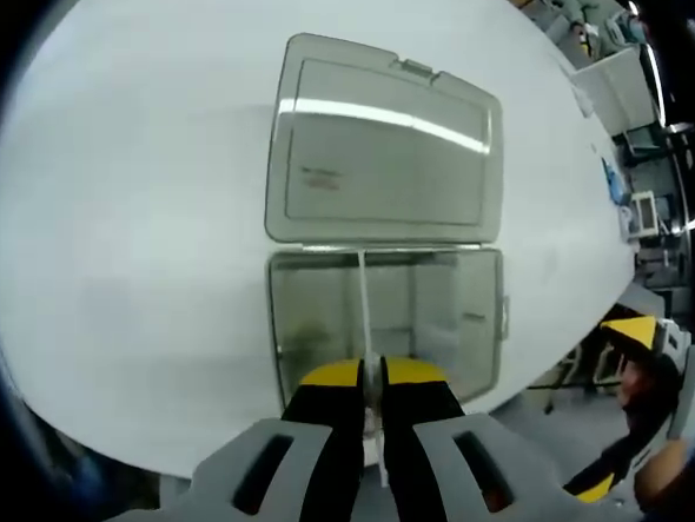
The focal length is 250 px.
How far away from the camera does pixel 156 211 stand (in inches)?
5.29

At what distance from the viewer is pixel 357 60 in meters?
0.111

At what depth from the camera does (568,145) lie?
1.096 feet

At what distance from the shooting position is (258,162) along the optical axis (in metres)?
0.158

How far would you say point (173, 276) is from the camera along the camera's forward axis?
0.139 m

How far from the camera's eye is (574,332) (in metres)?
0.306

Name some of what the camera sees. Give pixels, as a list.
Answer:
- thin clear divider (363, 306)
- clear plastic box (428, 317)
- white table (133, 211)

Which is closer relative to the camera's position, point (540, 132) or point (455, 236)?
point (455, 236)

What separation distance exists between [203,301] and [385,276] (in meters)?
0.131

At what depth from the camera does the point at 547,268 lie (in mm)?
265

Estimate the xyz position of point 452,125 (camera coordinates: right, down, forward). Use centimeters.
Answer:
(7.2, -9.4, 14.4)

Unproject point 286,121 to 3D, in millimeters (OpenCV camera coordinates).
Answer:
(-32, -70, 112)

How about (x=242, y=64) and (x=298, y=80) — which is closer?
(x=298, y=80)

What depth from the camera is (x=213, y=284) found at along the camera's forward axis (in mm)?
148

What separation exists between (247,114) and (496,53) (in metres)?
0.443

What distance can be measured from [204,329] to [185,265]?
0.044 meters

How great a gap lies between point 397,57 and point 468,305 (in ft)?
0.647

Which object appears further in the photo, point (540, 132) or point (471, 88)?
point (540, 132)
